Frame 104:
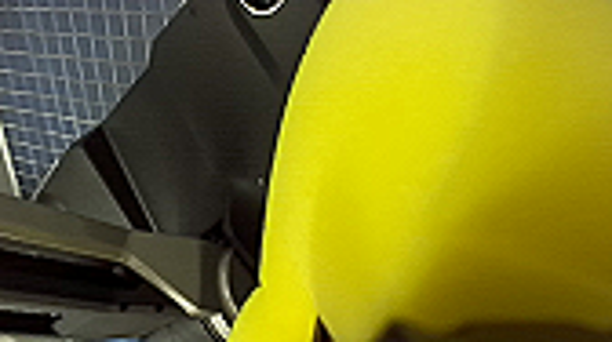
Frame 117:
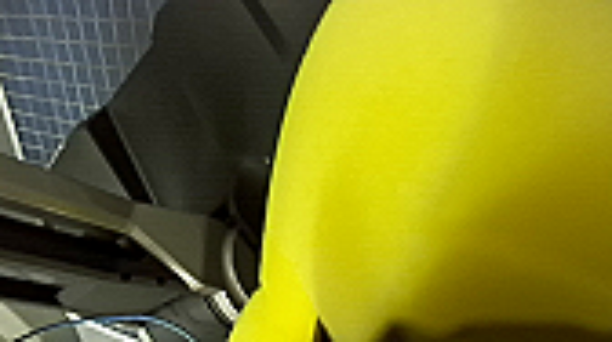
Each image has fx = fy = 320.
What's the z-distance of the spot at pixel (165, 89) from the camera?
43.6 centimetres
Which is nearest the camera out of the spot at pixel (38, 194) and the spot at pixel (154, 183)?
the spot at pixel (38, 194)
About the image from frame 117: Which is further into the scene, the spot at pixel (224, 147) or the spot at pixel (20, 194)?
the spot at pixel (224, 147)
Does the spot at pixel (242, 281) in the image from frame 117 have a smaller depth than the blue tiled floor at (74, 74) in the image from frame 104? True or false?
true
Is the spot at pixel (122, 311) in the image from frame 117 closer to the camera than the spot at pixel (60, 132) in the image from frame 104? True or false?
true
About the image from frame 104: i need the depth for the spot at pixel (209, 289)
31.8 centimetres
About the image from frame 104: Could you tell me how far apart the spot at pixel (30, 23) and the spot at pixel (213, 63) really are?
75.9 centimetres
